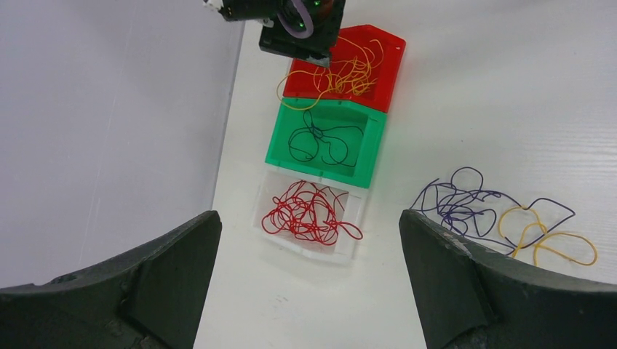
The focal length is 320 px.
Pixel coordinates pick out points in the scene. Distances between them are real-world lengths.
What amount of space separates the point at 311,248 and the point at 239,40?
1.927 feet

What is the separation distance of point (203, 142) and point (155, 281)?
2.279 ft

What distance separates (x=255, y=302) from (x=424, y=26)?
58.3cm

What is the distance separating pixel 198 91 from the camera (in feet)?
2.375

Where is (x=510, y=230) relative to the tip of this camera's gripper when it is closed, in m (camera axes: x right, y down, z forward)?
(0.250, 0.052, 0.244)

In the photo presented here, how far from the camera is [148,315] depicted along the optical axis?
0.083 m

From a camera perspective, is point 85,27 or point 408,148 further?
point 85,27

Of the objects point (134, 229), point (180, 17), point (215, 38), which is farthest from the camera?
point (215, 38)

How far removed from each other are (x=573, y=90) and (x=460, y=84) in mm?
132

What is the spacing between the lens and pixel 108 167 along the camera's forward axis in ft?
1.904

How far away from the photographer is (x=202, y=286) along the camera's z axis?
0.402ft

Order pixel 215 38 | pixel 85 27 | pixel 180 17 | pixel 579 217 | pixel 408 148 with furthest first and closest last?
pixel 215 38
pixel 180 17
pixel 85 27
pixel 408 148
pixel 579 217

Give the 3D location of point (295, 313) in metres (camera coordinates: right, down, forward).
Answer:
(-0.032, 0.246, 0.556)

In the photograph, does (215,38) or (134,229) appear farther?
(215,38)

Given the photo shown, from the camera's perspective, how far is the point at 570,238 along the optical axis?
1.177 ft

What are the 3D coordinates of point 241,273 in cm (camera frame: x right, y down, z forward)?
(-15.0, 20.4, 64.9)

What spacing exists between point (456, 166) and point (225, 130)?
54.5 cm

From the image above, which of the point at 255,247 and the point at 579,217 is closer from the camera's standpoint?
the point at 579,217

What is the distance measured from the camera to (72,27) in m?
0.529

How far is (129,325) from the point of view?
75 millimetres

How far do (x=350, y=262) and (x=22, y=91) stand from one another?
580 mm

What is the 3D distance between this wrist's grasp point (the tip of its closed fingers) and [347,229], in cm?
34.8

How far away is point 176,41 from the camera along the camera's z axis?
67.7 cm

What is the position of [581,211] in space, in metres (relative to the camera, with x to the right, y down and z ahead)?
(0.308, 0.042, 0.357)

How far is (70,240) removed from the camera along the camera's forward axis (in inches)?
21.18

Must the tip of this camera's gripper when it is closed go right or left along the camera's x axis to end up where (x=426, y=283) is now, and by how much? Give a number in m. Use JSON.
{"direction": "right", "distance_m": 0.043}

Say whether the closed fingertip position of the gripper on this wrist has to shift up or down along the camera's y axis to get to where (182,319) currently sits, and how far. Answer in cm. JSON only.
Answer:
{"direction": "down", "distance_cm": 3.0}
